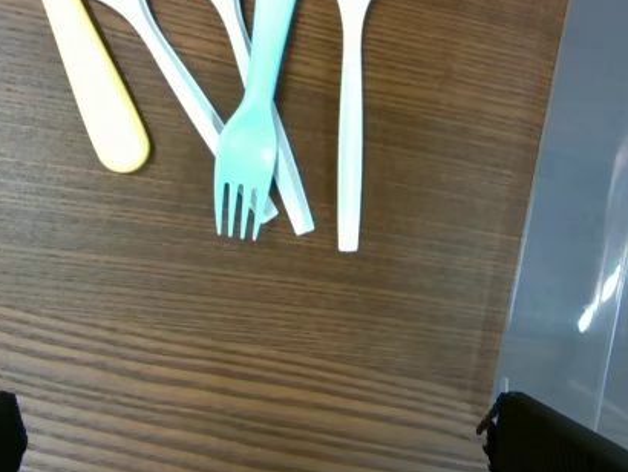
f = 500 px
To line up on the blue fork @ (248, 138), the camera view shows the gripper should go up.
Along where the gripper points, the separation between its tips and the blue fork @ (248, 138) is 135 millimeters.
The left/right displacement of the blue fork @ (248, 138) relative to the tool tip is 4 millimeters to the left.
